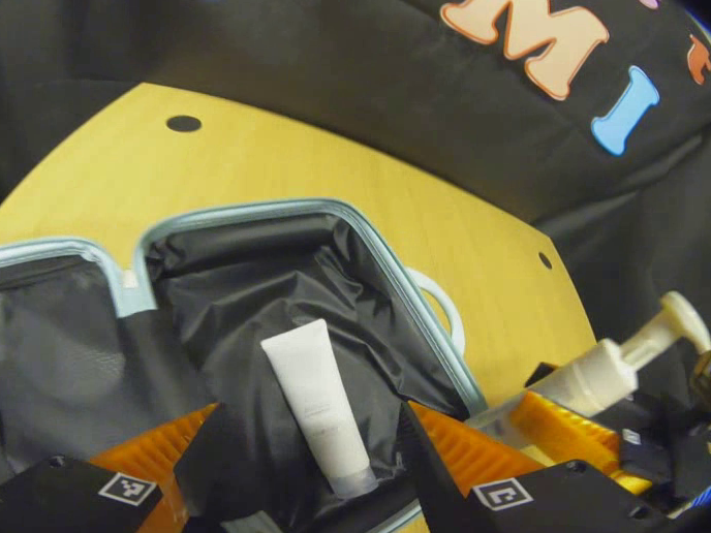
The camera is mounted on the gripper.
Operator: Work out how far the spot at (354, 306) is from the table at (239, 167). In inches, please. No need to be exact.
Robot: 10
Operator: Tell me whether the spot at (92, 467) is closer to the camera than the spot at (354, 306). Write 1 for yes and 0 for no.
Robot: 1
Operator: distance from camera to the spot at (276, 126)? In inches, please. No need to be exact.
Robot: 20
